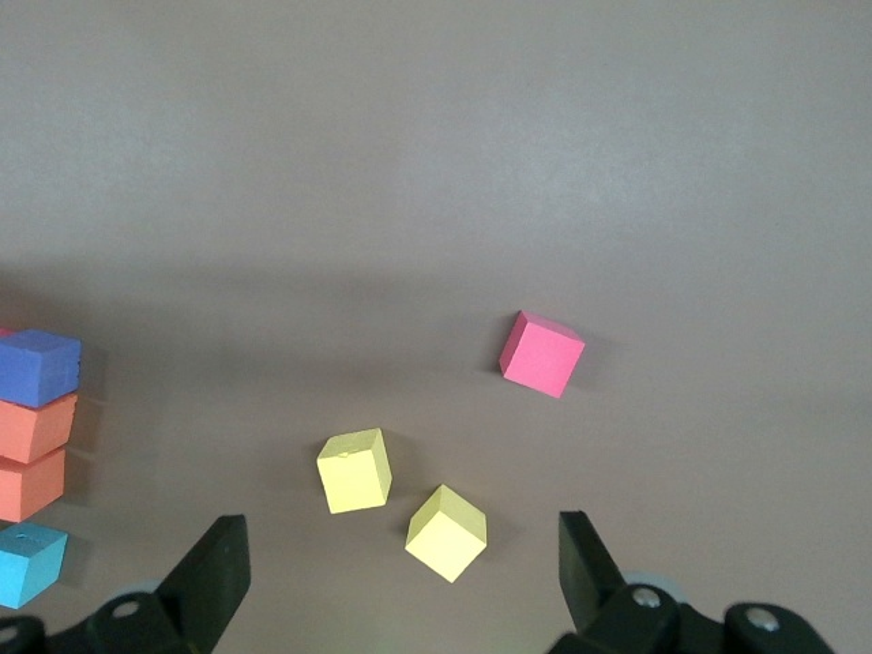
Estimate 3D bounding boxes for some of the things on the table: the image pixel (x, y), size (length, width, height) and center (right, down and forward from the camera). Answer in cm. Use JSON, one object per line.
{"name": "yellow cube", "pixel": [354, 472], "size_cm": [6.8, 6.5, 6.0], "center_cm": [-8.2, 14.8, 56.3]}
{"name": "yellow cube", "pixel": [447, 533], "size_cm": [7.2, 6.8, 5.8], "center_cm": [1.1, 21.6, 57.3]}

